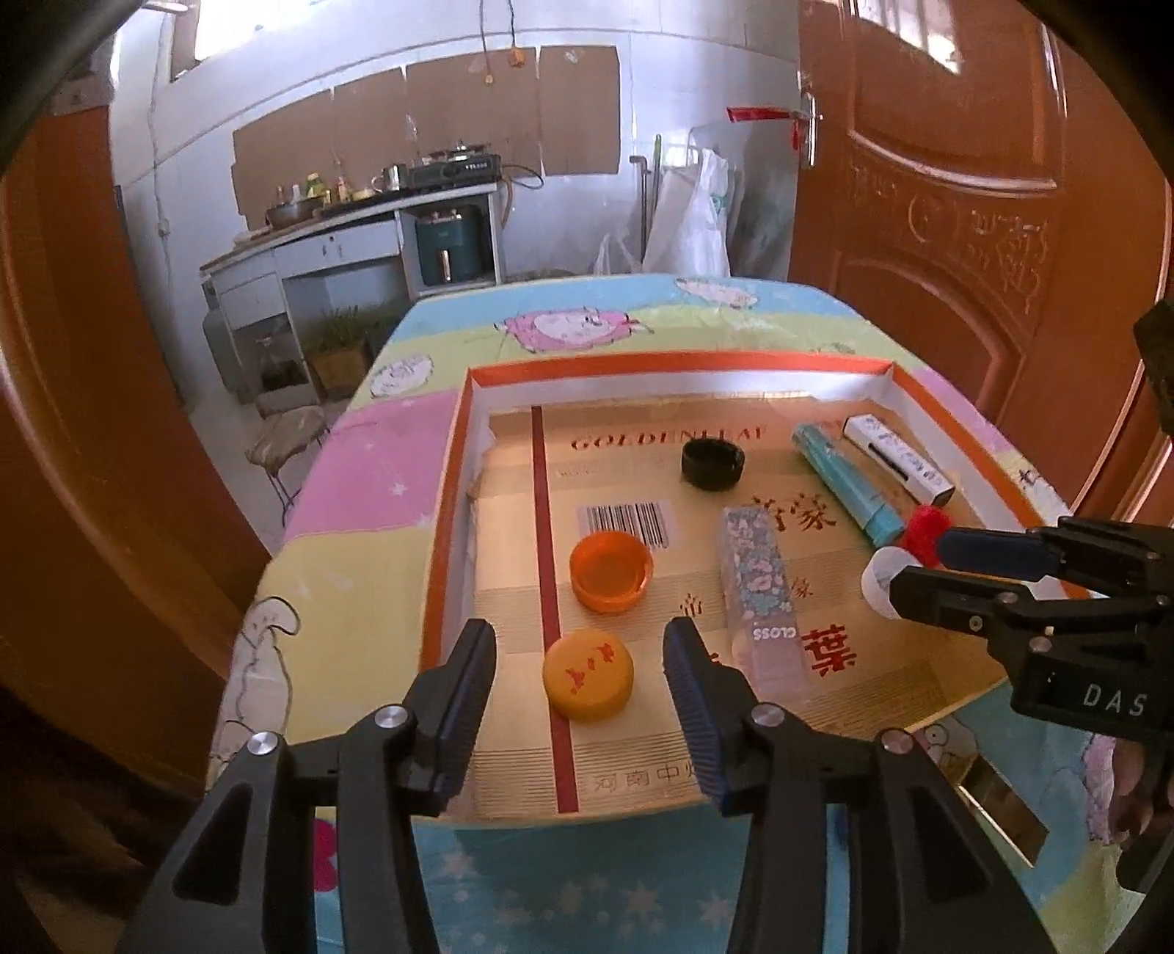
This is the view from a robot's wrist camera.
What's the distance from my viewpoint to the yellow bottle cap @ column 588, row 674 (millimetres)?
136
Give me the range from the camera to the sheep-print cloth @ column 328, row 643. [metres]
0.154
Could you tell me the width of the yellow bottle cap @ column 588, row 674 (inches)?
1.1
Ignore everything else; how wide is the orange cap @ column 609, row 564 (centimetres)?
2.9
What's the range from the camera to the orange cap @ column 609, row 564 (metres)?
0.163
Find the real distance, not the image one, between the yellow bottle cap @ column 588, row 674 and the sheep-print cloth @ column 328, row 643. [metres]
0.105
